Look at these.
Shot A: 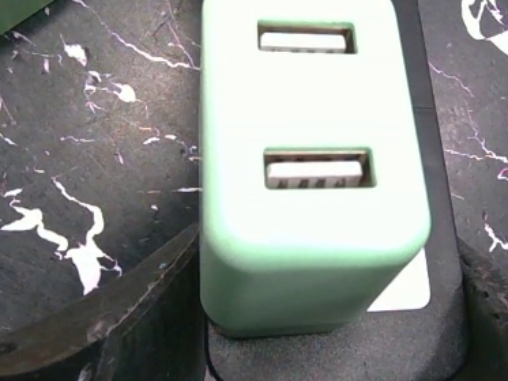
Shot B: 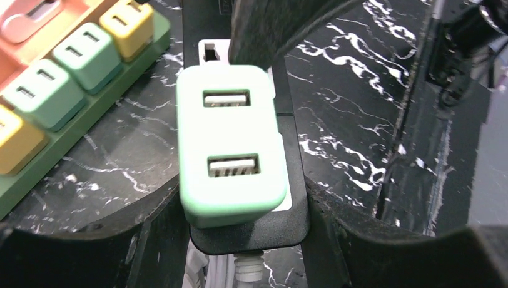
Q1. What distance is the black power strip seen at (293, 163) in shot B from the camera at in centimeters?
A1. 11.5 cm.

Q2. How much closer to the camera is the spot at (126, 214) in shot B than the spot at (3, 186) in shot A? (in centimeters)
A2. 13.2 cm.

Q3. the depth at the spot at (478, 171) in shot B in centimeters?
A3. 37.8 cm.

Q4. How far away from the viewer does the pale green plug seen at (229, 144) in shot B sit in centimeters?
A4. 6.5 cm.

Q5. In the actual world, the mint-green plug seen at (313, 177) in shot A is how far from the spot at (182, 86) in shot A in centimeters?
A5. 16.7 cm.

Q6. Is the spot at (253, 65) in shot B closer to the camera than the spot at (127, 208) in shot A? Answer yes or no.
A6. Yes.

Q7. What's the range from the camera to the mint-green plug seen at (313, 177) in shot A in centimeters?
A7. 6.6 cm.

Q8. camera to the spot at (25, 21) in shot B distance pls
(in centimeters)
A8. 23.1 cm.

